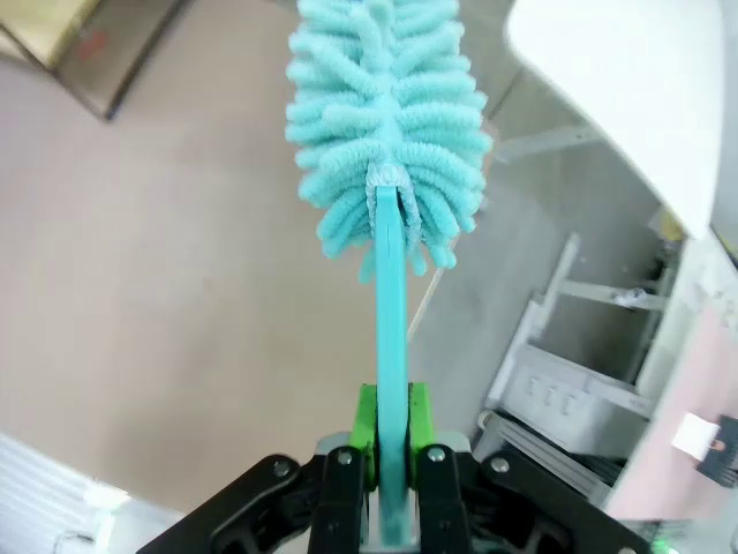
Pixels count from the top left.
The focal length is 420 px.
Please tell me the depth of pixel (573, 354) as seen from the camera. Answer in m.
Approximately 1.69 m

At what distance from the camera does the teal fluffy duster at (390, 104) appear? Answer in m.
Approximately 0.13 m

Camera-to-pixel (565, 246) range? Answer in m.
Approximately 1.57 m

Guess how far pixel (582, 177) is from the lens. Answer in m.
Approximately 1.59 m

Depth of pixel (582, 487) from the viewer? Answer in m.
Approximately 1.04 m

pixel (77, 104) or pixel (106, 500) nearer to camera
Pixel (77, 104)

